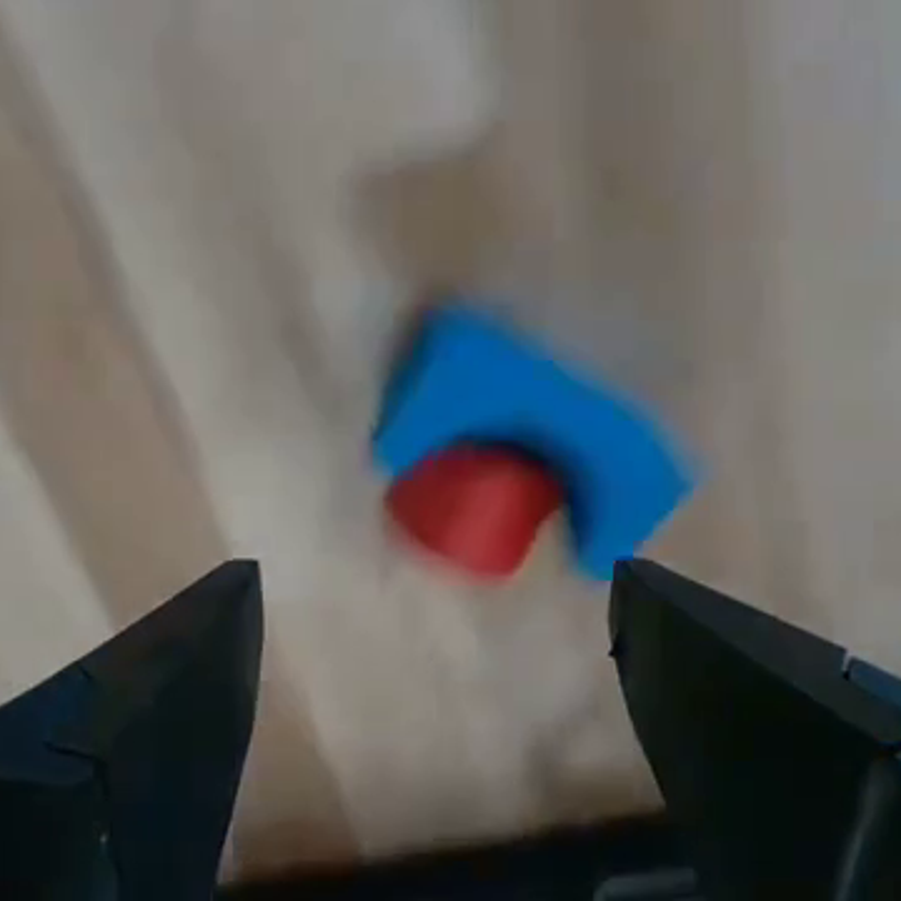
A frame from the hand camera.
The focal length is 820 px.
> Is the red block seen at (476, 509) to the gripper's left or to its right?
right
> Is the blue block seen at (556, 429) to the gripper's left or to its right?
right
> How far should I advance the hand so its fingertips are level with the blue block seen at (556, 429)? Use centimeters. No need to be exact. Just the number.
6
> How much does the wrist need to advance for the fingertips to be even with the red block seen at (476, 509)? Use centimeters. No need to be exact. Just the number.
7
